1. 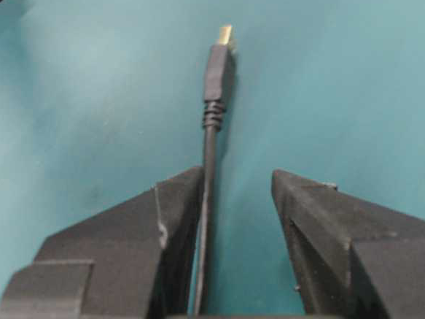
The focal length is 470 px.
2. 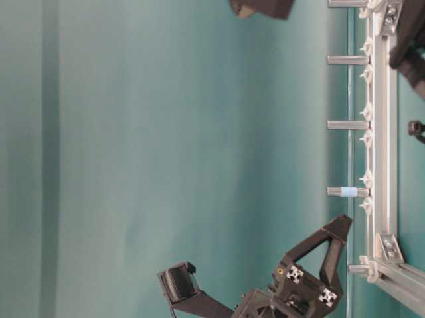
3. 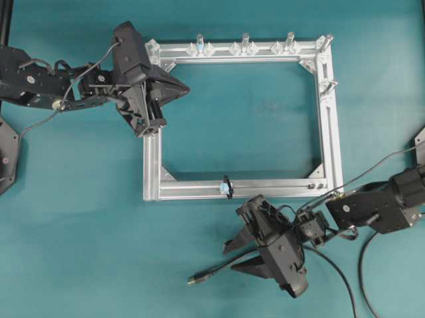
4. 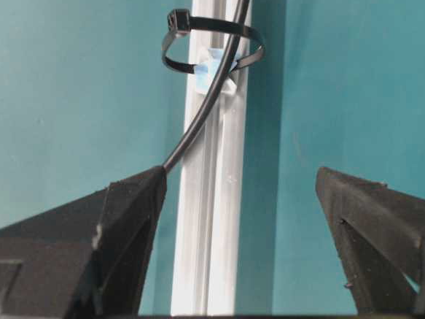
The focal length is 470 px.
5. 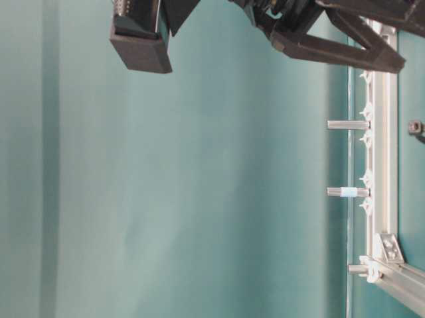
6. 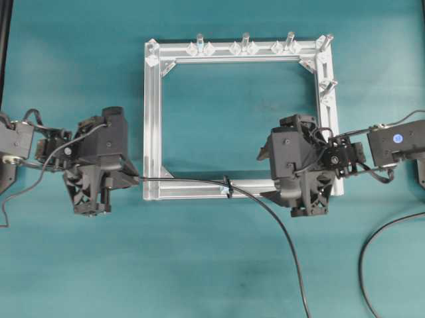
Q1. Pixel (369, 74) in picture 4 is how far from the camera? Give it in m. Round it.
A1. roughly 0.26m

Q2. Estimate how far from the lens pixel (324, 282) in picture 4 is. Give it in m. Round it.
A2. roughly 0.25m

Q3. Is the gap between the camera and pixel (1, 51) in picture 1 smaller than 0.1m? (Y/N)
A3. N

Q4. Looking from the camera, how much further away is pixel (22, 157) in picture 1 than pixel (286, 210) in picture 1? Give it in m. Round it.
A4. roughly 0.05m

